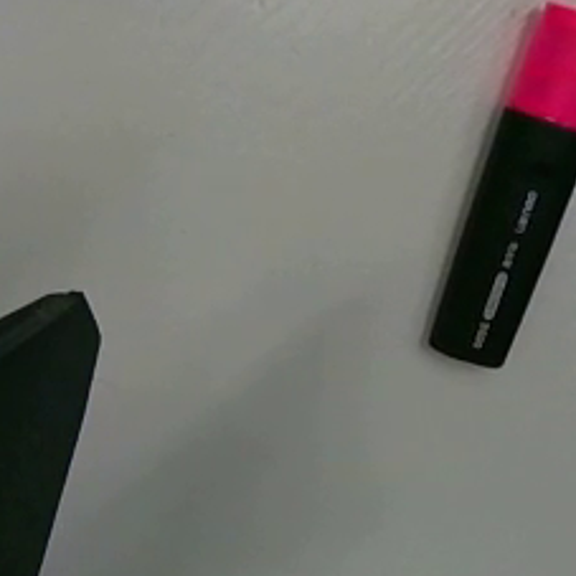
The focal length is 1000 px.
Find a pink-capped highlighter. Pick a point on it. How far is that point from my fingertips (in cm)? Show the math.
Where the fingertips would meet: at (368, 323), depth ≈ 14.9 cm
Pink-capped highlighter: at (564, 77), depth ≈ 27.6 cm
Forward = object depth − fingertip depth = 27.6 − 14.9 = 12.7 cm
Right of the fingertips ≈ 4.9 cm
Down from the fingertips ≈ -5.2 cm
Straight-line distance = √(forward² + right² + down²) = √(12.7² + 4.9² + (-5.2)²) = 14.6 cm
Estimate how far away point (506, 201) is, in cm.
27.9
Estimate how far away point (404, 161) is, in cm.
28.4
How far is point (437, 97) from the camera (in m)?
0.283
